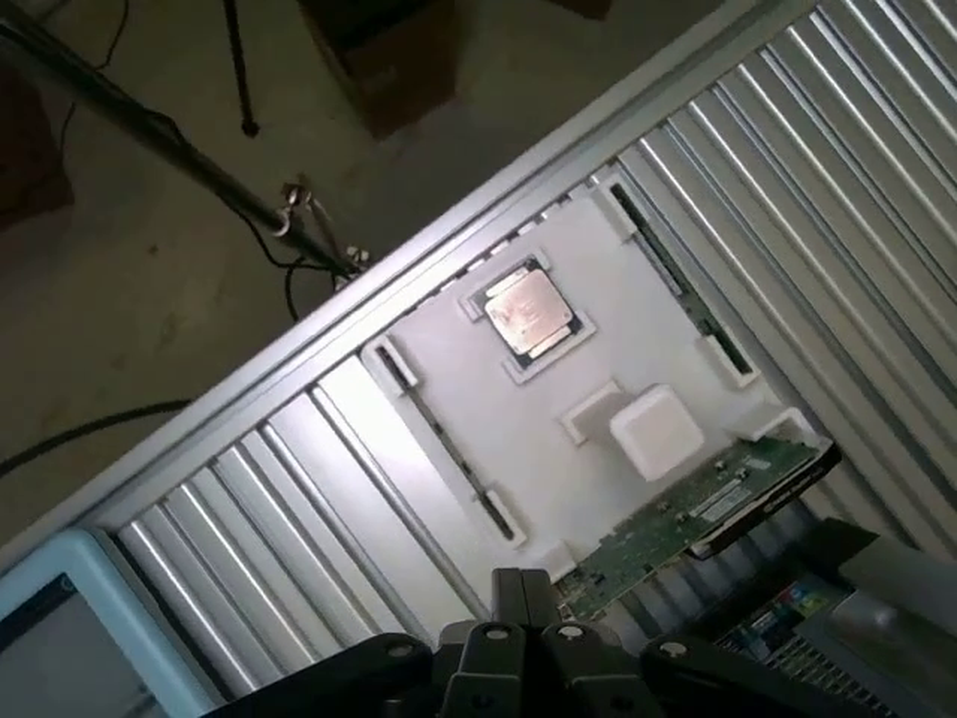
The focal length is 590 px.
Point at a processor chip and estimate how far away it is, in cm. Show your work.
Location: (533, 317)
Endpoints: (505, 278), (552, 346)
Apparent span = sqrt((552 - 505)^2 + (346 - 278)^2) = 83 px
Actual span: about 4.9 cm
Distance from the camera = focal length * actual span / apparent span = 590 * 4.9 / 83 = 34.8 cm
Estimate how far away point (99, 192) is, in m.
1.290
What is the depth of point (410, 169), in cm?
125.6
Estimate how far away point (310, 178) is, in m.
1.267
